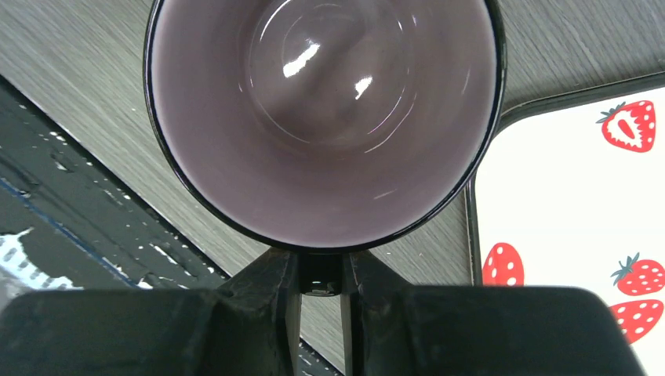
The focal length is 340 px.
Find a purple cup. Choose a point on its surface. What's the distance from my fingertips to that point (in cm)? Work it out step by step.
Where the fingertips would meet: at (321, 233), depth ≈ 14.9 cm
Purple cup: at (324, 99), depth ≈ 16.7 cm
Ahead = object depth - fingertip depth = 16.7 - 14.9 = 1.8 cm
Right of the fingertips ≈ 0.1 cm
Down from the fingertips ≈ -6.3 cm
Total distance = √(ahead² + right² + down²) = √(1.8² + 0.1² + (-6.3)²) = 6.6 cm
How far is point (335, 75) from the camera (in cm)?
16.3
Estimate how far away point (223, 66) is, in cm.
11.8
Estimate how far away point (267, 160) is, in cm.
13.4
